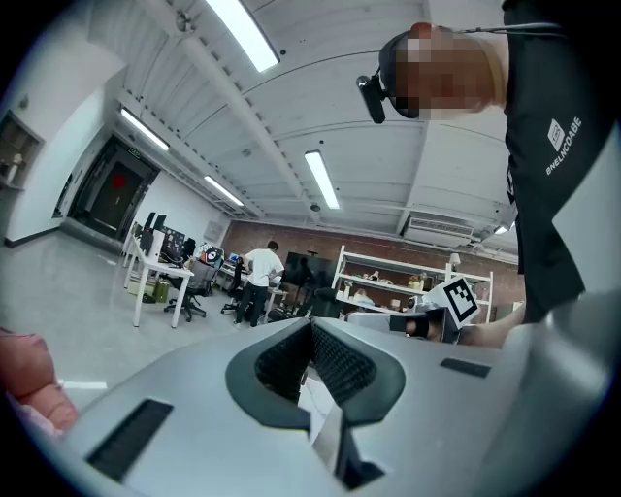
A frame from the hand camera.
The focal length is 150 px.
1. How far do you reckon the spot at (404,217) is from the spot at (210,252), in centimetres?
roughly 385.0 cm
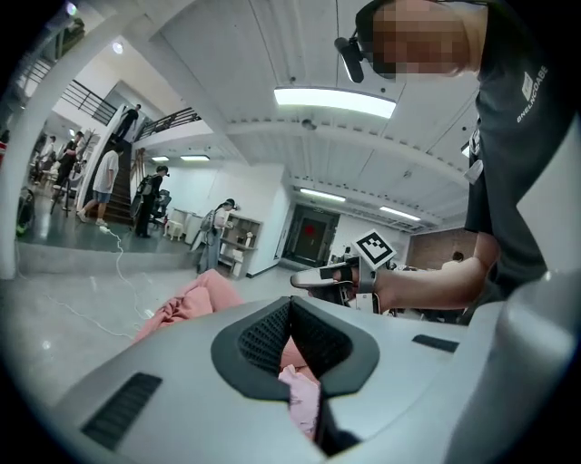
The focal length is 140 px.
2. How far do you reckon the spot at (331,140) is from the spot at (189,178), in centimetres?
roughly 445.1 cm
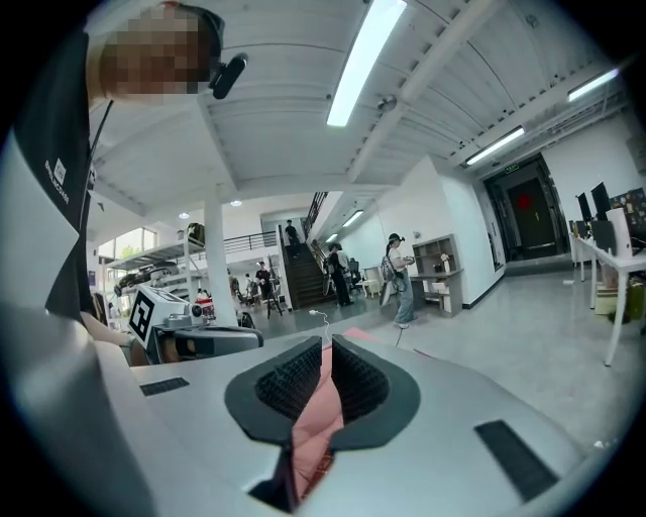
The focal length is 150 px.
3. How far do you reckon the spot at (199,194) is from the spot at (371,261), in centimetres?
roughly 476.6 cm
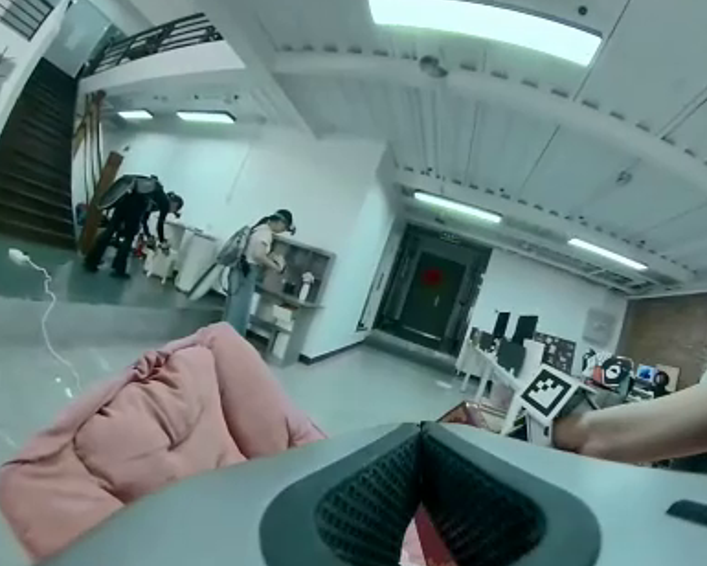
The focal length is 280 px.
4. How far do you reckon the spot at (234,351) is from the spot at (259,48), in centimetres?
roughly 298.8 cm
